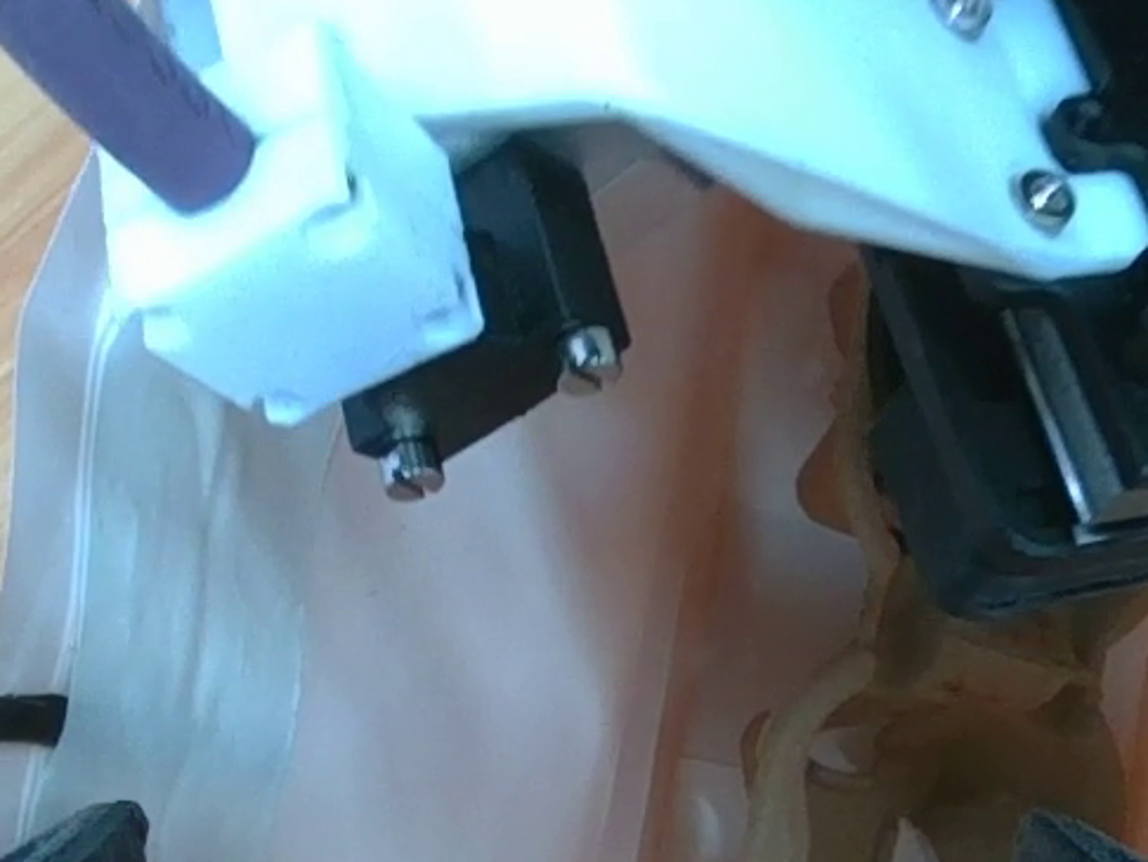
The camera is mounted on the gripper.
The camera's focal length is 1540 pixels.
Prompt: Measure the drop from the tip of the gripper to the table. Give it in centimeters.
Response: 24.2 cm

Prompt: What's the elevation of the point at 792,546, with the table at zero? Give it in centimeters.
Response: 1.7 cm

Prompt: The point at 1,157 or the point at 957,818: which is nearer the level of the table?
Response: The point at 1,157

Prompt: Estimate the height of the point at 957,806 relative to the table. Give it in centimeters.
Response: 2.6 cm

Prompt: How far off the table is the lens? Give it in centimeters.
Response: 39.1 cm

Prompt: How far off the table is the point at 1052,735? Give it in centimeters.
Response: 3.7 cm

